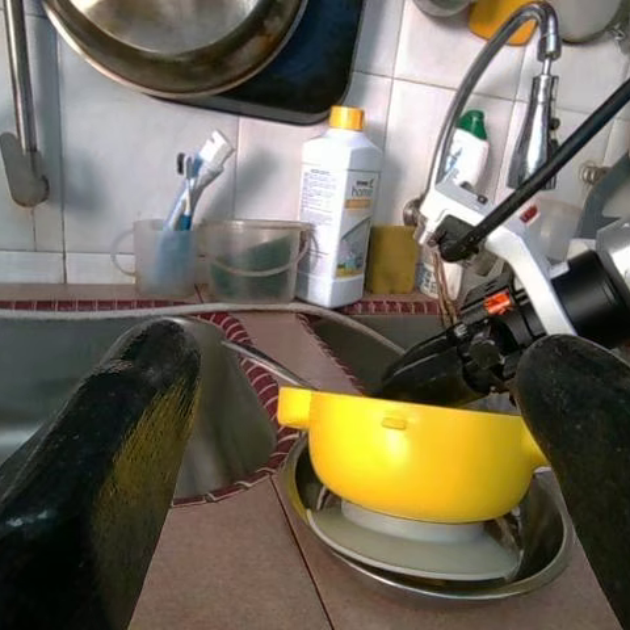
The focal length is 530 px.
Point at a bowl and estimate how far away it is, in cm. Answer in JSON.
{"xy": [406, 460], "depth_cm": 21.3}
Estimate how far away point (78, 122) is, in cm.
57.4
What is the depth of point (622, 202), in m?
0.781
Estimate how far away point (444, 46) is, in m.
0.700
